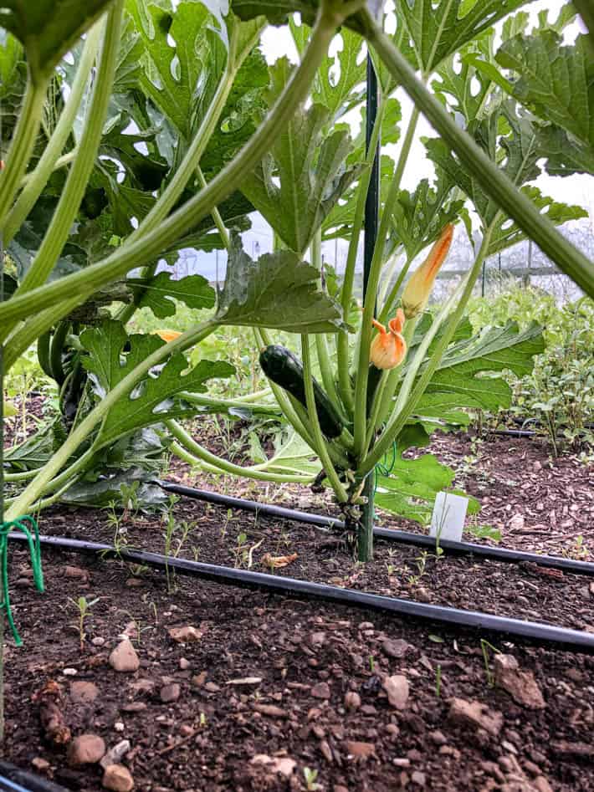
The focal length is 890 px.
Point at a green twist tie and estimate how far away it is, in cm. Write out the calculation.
Location: (385, 467)
Edge pixels: (373, 492), (396, 443)
Size in the image = sqrt((396 - 373)^2 + (492 - 443)^2) = 54 px
Physical size ≈ 9.6 cm
Depth = focal length * physical size / size in the image = 890 * 9.6 / 54 = 158.2 cm
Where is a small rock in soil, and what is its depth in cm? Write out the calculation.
Location: (517, 682)
Edge pixels: (494, 656), (542, 708)
Size in the image = sqrt((542 - 494)^2 + (708 - 656)^2) = 71 px
Physical size ≈ 8.8 cm
Depth = focal length * physical size / size in the image = 890 * 8.8 / 71 = 110.3 cm
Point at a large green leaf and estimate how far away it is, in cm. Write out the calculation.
Location: (299, 171)
Edge pixels: (288, 61), (294, 250)
Size in the image = sqrt((294 - 288)^2 + (250 - 61)^2) = 189 px
Physical size ≈ 24.1 cm
Depth = focal length * physical size / size in the image = 890 * 24.1 / 189 = 113.5 cm
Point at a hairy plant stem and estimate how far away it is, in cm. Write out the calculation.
Location: (373, 290)
Edge pixels: (355, 451), (413, 109)
Size in the image = sqrt((413 - 355)^2 + (451 - 109)^2) = 347 px
Physical size ≈ 49.5 cm
Depth = focal length * physical size / size in the image = 890 * 49.5 / 347 = 127.0 cm
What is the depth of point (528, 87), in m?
0.971
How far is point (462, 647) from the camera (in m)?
1.209
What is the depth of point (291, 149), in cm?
110.5
